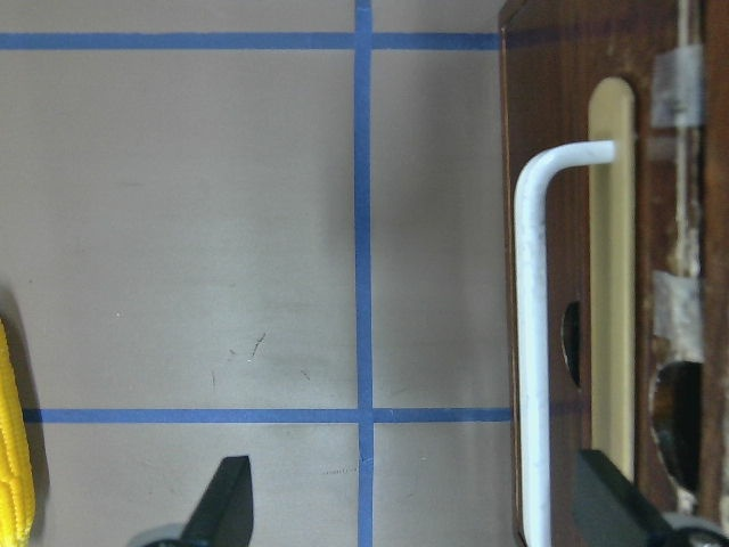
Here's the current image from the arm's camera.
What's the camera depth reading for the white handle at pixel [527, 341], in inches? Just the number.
7.5
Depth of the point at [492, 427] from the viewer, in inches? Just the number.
14.2
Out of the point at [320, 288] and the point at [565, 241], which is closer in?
point at [565, 241]
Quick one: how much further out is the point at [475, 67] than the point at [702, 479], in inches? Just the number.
7.0
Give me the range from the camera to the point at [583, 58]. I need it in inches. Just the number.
8.1
